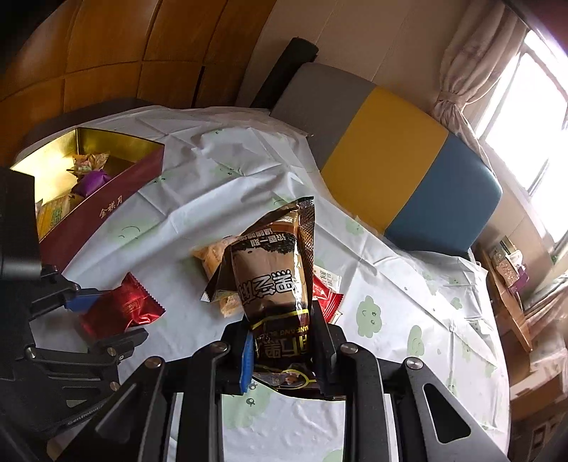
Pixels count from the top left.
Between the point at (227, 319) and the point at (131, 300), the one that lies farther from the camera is the point at (227, 319).
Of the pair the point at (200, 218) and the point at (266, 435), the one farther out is the point at (200, 218).
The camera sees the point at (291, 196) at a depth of 37.8 cm.
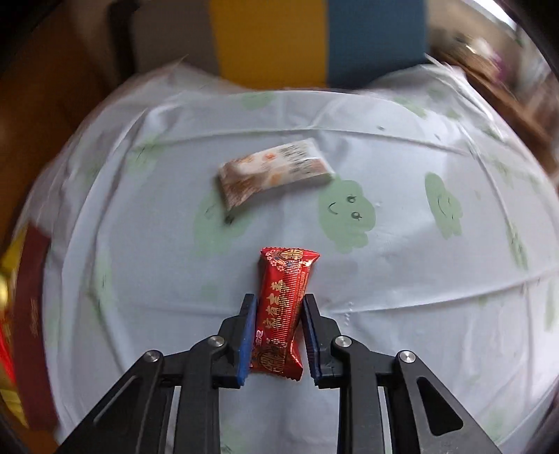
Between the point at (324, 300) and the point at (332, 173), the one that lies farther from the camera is the point at (332, 173).
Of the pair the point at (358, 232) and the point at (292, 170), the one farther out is the point at (292, 170).
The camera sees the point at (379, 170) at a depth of 16.4 cm.
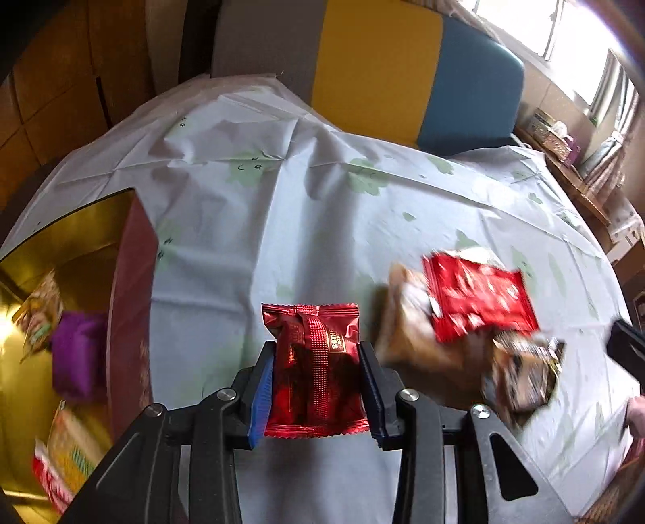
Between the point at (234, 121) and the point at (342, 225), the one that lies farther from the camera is the point at (234, 121).
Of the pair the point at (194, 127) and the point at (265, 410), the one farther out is the point at (194, 127).
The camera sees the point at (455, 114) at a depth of 59.9 cm.
